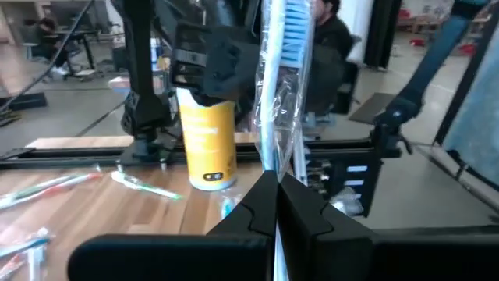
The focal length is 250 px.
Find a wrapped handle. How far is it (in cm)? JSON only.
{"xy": [273, 159], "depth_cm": 11.1}
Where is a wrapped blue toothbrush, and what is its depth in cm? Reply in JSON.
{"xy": [281, 87], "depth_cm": 10.9}
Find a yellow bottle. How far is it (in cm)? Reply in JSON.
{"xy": [207, 140], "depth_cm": 49.3}
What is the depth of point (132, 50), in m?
0.487
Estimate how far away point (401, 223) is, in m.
1.573
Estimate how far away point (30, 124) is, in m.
3.170
